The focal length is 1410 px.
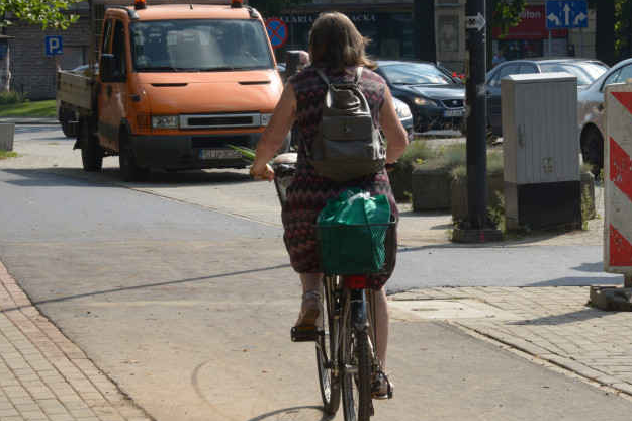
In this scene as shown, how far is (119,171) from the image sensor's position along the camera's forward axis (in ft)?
70.0

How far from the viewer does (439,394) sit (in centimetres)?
643

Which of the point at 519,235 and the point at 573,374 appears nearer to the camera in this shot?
the point at 573,374

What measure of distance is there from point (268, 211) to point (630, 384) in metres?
8.87

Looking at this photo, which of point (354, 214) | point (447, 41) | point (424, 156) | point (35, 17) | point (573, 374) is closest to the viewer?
point (354, 214)

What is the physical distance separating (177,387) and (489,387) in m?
1.45

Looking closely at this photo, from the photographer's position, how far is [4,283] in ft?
31.6

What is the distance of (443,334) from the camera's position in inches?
307

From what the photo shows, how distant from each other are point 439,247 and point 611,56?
123 feet

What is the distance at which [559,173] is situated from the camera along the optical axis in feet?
40.8

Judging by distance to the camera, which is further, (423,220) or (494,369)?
(423,220)

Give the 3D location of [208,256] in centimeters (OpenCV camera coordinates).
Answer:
(-84, 36, 1099)

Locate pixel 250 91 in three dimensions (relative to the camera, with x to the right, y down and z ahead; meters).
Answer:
(-0.88, -1.59, 18.93)

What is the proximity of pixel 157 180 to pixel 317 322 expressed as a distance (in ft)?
45.5

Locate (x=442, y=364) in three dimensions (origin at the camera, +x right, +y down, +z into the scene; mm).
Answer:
(626, 764, 7027)

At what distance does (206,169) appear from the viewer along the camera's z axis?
68.6ft

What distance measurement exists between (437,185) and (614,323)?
22.2 feet

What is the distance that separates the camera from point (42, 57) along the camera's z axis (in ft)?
217

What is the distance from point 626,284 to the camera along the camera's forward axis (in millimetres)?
8808

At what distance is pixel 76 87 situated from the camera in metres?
22.5

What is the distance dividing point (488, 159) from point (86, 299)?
5.58 meters

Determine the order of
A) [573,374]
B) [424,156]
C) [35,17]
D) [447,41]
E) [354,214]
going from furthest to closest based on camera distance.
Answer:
[447,41]
[35,17]
[424,156]
[573,374]
[354,214]
